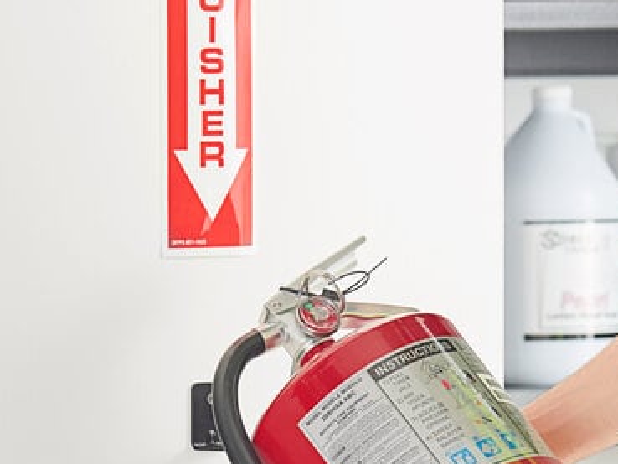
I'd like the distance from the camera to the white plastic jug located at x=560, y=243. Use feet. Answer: 8.9 feet
